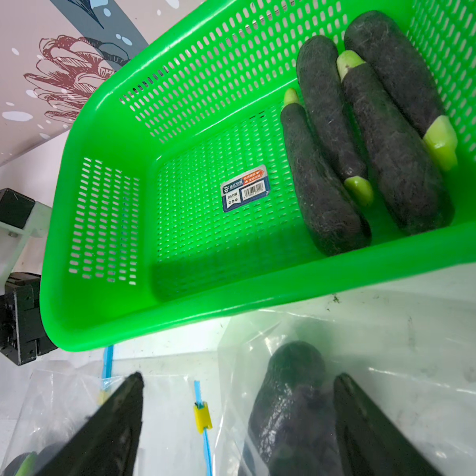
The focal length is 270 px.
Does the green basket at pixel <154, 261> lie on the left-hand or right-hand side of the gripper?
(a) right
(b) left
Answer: b
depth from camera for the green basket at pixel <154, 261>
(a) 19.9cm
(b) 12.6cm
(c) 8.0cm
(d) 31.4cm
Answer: d
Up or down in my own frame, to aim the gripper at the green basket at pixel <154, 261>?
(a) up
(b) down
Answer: b
